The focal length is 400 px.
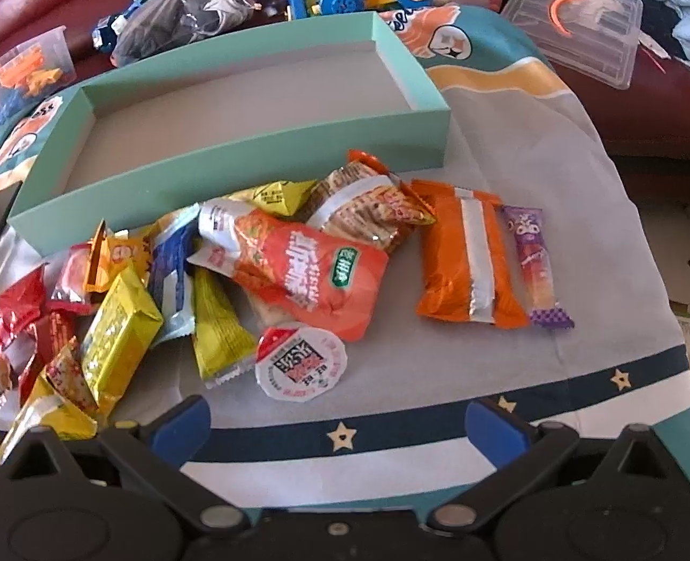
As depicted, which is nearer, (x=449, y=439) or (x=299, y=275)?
(x=449, y=439)

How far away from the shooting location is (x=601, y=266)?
0.834ft

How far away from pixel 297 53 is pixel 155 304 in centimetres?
35.5

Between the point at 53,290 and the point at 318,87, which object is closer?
the point at 53,290

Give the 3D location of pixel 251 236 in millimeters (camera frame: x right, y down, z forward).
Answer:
(-55, -26, 229)

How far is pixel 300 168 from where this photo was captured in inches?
11.42

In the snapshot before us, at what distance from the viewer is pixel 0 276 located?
0.293 meters

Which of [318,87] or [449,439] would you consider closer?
[449,439]

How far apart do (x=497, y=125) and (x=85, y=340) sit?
39.0 centimetres

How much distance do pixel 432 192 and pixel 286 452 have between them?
7.88 inches

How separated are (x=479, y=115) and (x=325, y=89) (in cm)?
16.0

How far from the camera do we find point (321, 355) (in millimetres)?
209

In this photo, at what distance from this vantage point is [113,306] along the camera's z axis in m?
0.218

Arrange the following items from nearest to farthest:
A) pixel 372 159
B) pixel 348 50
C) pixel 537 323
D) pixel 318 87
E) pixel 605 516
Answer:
1. pixel 605 516
2. pixel 537 323
3. pixel 372 159
4. pixel 318 87
5. pixel 348 50

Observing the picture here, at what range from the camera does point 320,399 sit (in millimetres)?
218

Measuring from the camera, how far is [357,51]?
1.412ft

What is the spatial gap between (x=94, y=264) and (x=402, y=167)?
0.244 m

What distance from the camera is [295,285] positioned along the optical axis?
0.230 m

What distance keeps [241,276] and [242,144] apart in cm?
9.8

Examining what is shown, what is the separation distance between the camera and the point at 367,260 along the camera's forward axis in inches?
8.64

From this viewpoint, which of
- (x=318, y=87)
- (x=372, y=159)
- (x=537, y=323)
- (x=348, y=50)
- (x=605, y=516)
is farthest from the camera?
(x=348, y=50)

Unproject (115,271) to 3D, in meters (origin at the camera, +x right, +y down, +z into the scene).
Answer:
(-0.158, -0.008, 0.242)

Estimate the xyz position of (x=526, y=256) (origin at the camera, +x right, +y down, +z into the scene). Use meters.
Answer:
(0.122, -0.017, 0.248)
